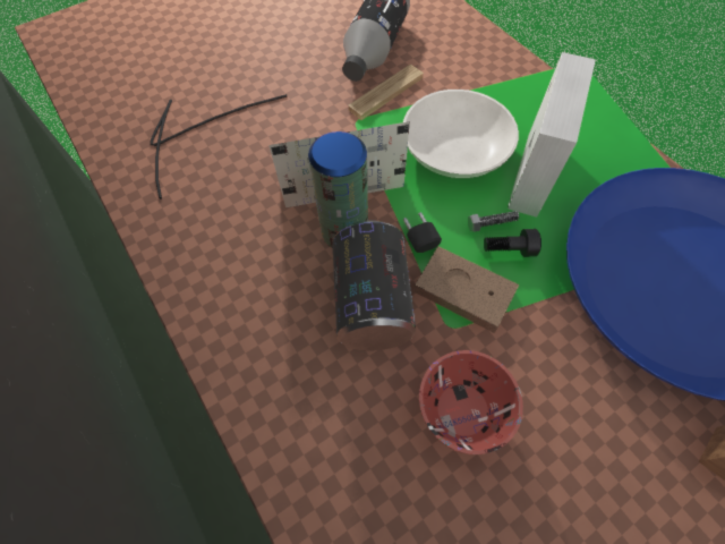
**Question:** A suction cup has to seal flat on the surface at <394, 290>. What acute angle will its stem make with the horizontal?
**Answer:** 59°

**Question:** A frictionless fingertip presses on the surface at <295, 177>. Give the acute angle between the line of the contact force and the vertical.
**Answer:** 90°

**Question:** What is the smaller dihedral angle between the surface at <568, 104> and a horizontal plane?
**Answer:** 0°

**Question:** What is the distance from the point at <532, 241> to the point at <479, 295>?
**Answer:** 8.2 centimetres

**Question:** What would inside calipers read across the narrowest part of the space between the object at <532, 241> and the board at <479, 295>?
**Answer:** 2.2 centimetres

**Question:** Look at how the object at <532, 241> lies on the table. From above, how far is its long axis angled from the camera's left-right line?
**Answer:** 2°

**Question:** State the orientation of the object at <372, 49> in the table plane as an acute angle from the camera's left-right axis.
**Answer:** 71°

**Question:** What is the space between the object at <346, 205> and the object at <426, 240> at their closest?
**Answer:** 4.0 centimetres

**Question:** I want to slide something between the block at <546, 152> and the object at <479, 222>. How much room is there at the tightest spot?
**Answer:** 0.9 centimetres

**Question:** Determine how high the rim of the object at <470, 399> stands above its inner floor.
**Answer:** 4.0 centimetres

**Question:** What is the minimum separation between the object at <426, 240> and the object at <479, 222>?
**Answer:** 3.8 centimetres

